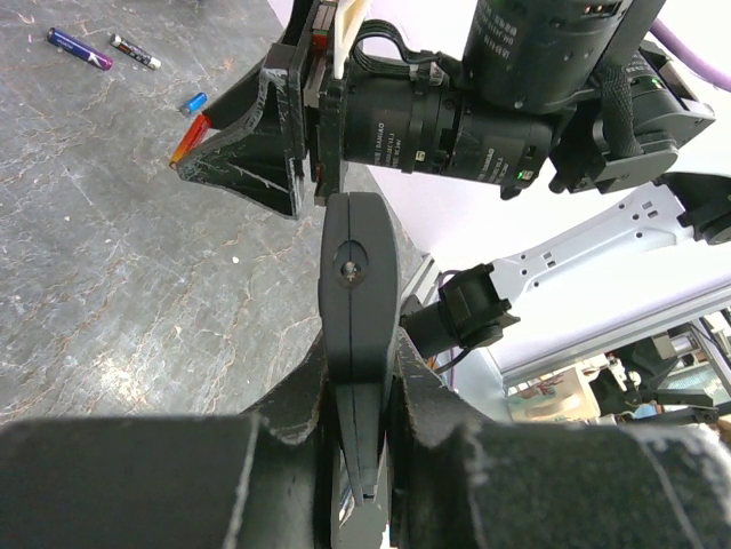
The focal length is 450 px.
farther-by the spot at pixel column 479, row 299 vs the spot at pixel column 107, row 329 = 24 cm
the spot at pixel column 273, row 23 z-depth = 75 cm
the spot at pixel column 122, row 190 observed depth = 32 cm
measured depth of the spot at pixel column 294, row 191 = 25 cm
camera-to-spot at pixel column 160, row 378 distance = 28 cm
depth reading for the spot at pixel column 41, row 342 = 23 cm
